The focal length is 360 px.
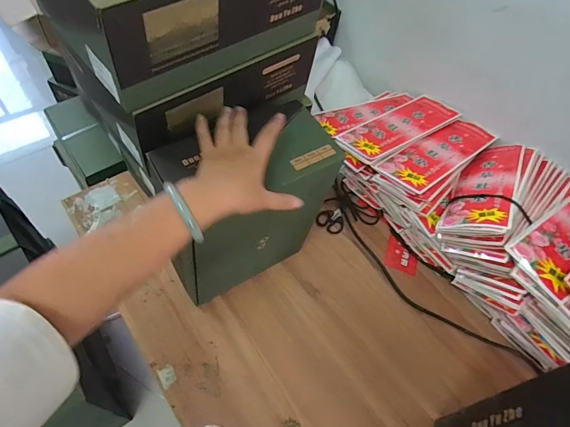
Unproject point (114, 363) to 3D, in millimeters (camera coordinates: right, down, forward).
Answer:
(-639, 561, 1313)

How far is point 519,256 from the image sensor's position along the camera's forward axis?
2.204 feet

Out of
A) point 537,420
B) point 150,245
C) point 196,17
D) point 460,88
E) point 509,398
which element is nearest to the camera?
point 150,245

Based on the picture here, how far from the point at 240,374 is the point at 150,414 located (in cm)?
80.2

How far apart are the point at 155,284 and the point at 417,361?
1.701 feet

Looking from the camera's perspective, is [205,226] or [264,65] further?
[264,65]

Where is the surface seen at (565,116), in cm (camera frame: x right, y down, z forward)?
(58.2, -20.4, 82.1)

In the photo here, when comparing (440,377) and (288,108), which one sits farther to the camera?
(440,377)

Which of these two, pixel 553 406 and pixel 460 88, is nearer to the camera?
pixel 553 406

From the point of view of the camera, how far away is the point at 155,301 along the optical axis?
2.276 ft

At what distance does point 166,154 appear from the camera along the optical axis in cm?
49.5

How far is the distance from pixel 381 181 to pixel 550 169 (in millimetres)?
349

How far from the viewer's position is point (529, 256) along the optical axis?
2.189ft

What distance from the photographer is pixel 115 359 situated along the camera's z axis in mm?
1311

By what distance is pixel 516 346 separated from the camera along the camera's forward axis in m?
0.757

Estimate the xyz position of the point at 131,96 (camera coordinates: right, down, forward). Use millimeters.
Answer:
(-183, -140, 419)

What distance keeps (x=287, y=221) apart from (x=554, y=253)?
471 mm

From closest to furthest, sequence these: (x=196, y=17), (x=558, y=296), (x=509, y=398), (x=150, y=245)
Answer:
(x=150, y=245), (x=196, y=17), (x=509, y=398), (x=558, y=296)

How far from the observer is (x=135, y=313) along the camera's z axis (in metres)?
0.678

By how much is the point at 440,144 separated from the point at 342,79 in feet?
1.103

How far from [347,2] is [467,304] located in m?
0.868

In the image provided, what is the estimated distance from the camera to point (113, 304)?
0.336 m

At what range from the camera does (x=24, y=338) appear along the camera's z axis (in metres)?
0.241
